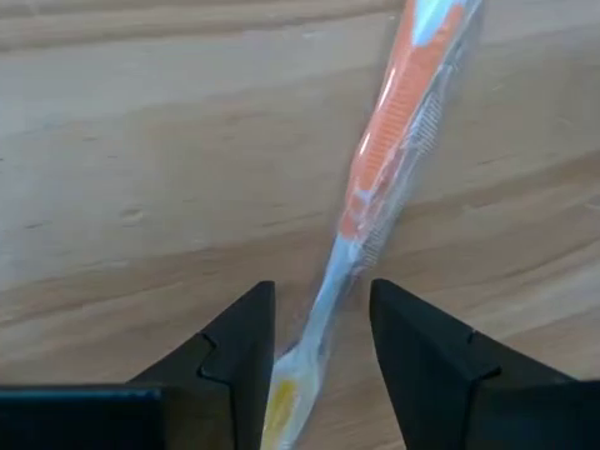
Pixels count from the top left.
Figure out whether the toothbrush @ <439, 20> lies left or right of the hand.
Right.
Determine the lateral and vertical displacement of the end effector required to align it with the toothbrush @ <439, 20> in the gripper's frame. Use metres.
Right: 0.026 m and up: 0.068 m.
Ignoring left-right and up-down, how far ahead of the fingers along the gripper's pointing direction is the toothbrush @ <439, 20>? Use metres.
0.016 m.
